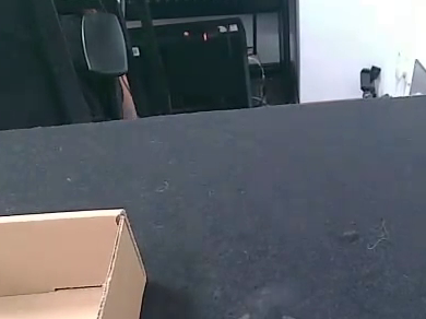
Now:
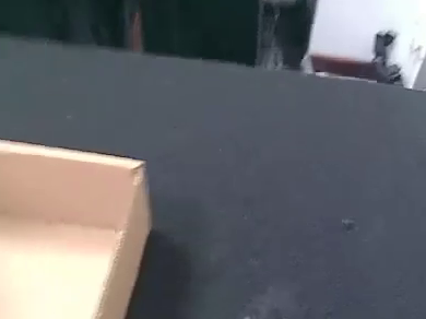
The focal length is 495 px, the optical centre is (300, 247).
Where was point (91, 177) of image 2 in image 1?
[74, 234]
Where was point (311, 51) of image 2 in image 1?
[305, 102]
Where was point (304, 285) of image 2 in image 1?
[316, 307]
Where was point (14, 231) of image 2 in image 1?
[10, 306]
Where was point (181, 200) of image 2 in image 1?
[177, 246]
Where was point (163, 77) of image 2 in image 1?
[148, 136]
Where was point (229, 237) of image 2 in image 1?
[231, 273]
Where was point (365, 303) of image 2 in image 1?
[386, 313]
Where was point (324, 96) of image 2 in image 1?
[310, 121]
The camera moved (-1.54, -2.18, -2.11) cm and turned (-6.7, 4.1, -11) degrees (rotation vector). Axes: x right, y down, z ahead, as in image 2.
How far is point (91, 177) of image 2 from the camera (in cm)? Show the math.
In image 1: (74, 234)
Lens distortion: small
With the camera's turn undone = (74, 234) rotated by (6.7, -4.1, 11) degrees = (39, 126)
Disparity in x = 39 - 91 = -52 px
Pixels from centre = 39 - 300 = -261 px
Depth = (focal length * move right - pixels from centre * move ahead) / disparity = (495 * (-1.54) - (-261) * (-2.11)) / (-52) = (-762.3 - 550.71) / (-52) = -1313.01 / (-52) = 25.3 cm
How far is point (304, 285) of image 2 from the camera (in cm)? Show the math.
In image 1: (316, 307)
Lens distortion: small
With the camera's turn undone = (316, 307) rotated by (6.7, -4.1, 11) degrees = (275, 248)
Disparity in y = 248 - 285 = -37 px
Pixels from centre = 248 - 247 = 1 px
Depth = (focal length * move down - pixels from centre * move ahead) / disparity = (495 * (-2.18) - 1 * (-2.11)) / (-37) = (-1079.1 - (-2.11)) / (-37) = -1076.99 / (-37) = 29.1 cm
